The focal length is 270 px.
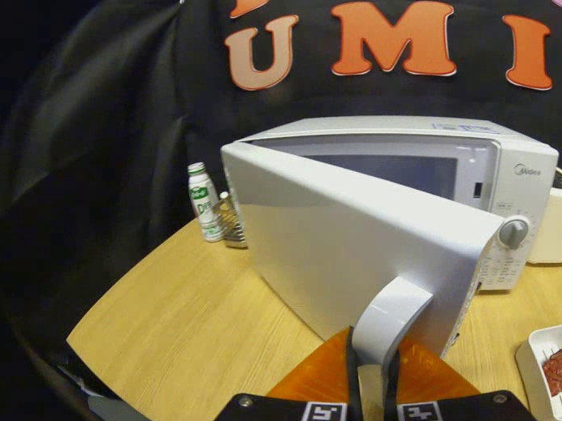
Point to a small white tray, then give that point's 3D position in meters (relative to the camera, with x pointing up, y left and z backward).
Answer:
[536,377], at (-0.193, -0.225, -0.113)

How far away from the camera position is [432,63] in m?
0.542

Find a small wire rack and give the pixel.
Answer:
(233, 225)

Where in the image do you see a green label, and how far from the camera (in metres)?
(202, 202), 0.608 metres

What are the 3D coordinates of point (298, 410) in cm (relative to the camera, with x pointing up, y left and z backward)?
(-7.3, 0.2, -6.3)

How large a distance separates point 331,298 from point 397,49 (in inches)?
29.51

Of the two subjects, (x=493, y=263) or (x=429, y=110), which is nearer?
(x=493, y=263)

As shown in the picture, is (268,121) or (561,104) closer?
(561,104)

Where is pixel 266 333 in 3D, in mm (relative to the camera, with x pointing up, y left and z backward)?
(-191, 32, -334)

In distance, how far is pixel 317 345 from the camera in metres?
0.292

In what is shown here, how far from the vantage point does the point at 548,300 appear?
21.4cm

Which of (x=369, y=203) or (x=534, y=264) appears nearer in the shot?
(x=369, y=203)

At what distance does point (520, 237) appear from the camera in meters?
0.220

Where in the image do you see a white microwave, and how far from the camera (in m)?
[492, 165], 0.212 m

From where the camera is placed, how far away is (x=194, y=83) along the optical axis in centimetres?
93.7

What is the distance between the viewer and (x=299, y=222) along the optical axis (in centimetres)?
20.0

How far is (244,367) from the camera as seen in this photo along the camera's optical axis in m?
0.284

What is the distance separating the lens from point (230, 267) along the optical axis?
0.517m

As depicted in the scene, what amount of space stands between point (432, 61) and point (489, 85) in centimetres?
18.0

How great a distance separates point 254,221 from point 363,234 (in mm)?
190

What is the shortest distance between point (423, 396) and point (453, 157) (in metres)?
0.264
